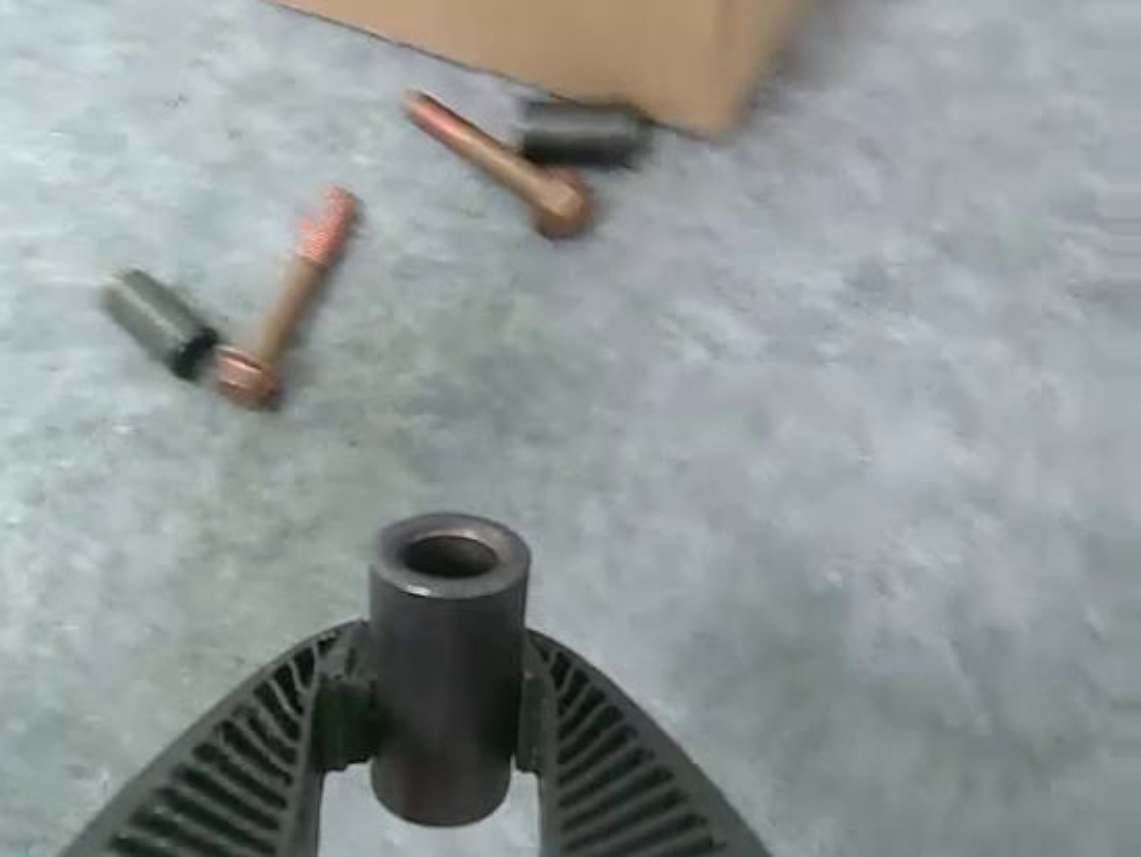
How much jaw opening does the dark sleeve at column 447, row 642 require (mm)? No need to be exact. 20 mm
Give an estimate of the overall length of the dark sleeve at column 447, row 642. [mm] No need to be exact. 41 mm
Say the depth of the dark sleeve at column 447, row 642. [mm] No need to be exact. 106 mm
